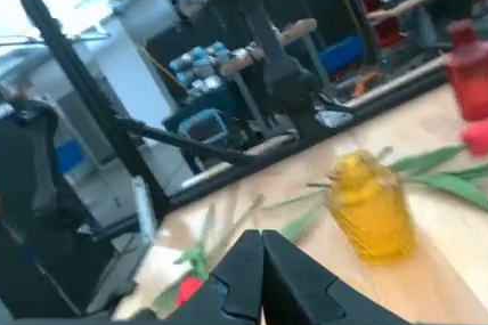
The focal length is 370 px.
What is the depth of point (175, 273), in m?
0.55
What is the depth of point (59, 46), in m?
0.70
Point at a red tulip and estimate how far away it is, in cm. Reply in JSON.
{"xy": [481, 136], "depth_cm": 41.4}
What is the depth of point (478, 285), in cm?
27.8
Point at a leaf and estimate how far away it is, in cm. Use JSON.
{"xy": [440, 181], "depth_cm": 39.9}
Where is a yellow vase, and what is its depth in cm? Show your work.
Position in the image: (365, 194)
Edge pixels: (341, 159), (403, 255)
Size in pixels = sqrt((403 - 341)^2 + (255 - 159)^2) = 114 px
Real size: about 10.5 cm
Depth = focal length * real size / size in pixels = 370 * 10.5 / 114 = 34.1 cm
